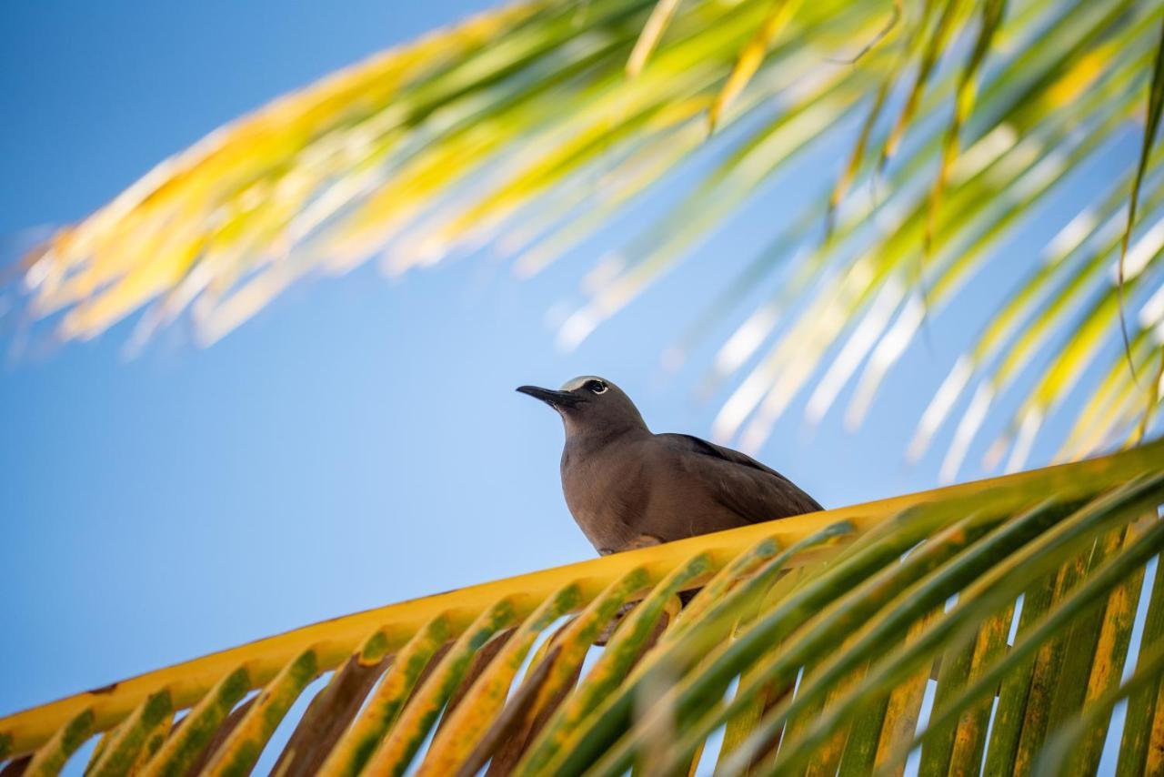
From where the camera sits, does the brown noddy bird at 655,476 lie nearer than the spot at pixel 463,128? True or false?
False.
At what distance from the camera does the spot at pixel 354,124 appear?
Around 104.1 cm.
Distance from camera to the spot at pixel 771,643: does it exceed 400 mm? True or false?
True.
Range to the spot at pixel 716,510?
Around 158.6 cm.
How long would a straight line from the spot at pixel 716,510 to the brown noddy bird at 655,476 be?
Around 6.0 cm.
